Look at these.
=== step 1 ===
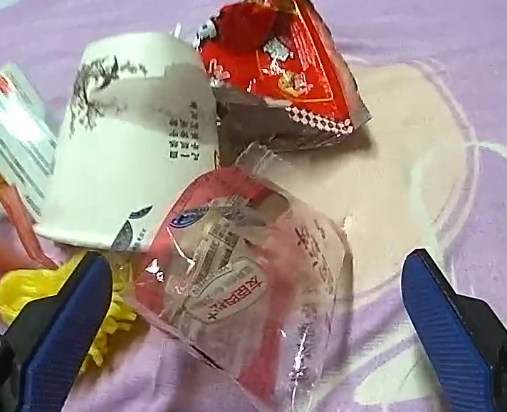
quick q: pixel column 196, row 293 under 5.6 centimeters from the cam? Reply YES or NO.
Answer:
NO
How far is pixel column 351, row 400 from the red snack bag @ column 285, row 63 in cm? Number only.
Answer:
15.3
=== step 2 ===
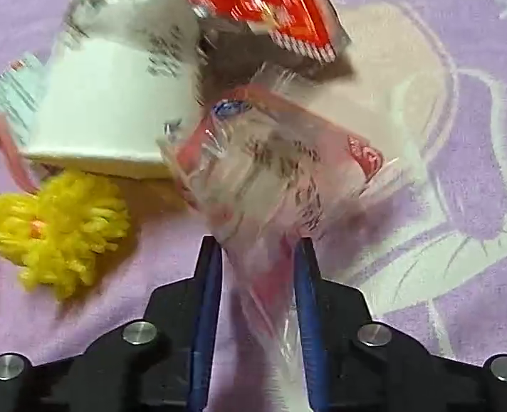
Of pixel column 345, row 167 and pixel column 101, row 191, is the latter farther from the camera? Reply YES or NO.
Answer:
YES
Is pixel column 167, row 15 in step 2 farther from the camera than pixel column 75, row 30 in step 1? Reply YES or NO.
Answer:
NO
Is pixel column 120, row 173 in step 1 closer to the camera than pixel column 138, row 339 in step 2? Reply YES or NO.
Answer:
NO
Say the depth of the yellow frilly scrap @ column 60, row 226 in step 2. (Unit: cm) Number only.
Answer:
14.6
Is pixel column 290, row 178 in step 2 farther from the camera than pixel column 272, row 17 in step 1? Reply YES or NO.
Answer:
NO
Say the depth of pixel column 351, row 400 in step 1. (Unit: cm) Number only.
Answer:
13.3
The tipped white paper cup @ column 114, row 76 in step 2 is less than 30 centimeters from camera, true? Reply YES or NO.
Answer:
YES
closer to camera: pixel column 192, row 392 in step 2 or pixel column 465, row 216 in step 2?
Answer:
pixel column 192, row 392 in step 2
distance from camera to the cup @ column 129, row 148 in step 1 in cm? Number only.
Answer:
15.0
